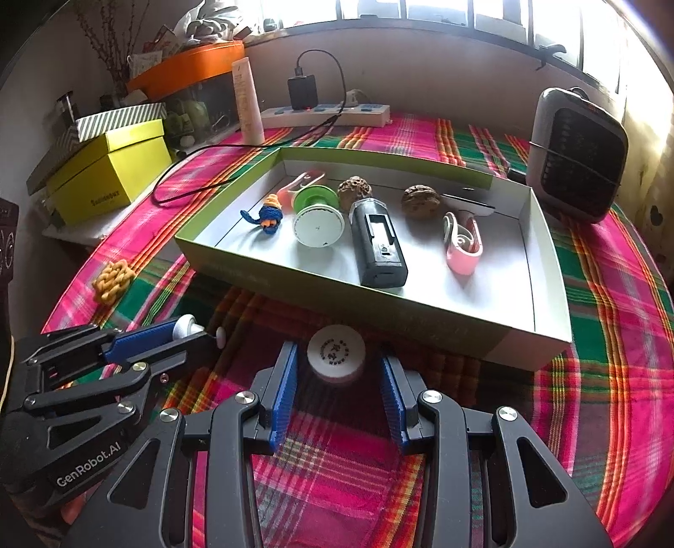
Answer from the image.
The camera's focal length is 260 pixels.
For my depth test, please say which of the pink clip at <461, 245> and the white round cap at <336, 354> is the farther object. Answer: pink clip
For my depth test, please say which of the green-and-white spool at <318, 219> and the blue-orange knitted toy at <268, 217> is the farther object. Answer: blue-orange knitted toy
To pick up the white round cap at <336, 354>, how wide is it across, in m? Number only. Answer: 0.027
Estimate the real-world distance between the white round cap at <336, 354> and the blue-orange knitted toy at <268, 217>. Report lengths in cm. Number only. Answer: 12.3
